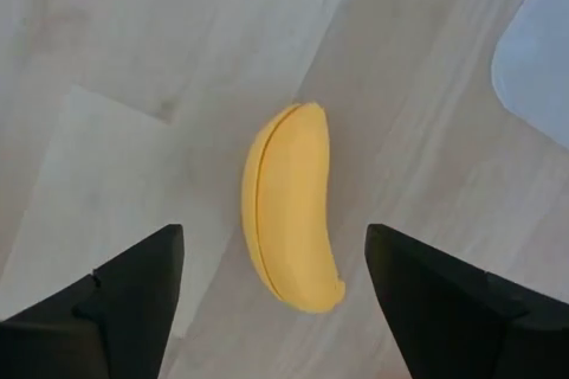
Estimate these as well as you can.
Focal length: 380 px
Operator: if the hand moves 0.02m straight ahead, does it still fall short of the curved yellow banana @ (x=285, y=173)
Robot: Yes.
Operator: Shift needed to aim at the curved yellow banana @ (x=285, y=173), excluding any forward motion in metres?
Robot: right 0.006 / up 0.007
